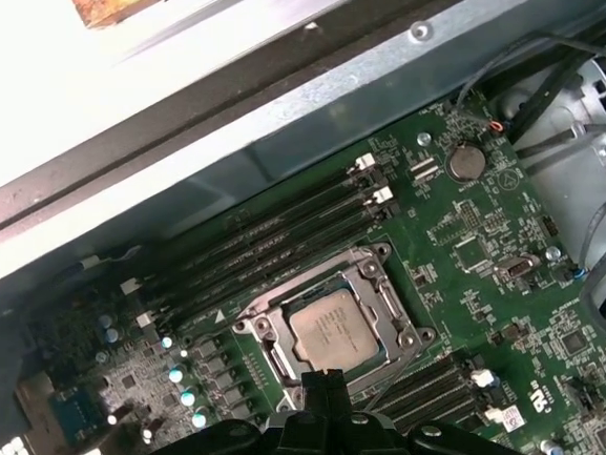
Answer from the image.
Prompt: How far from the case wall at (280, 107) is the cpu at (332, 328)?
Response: 17 cm

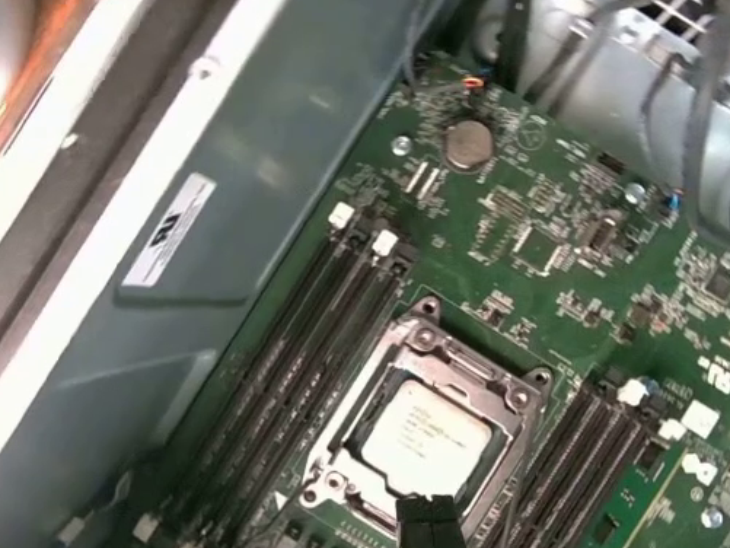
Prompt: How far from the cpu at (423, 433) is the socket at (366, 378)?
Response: 3 cm

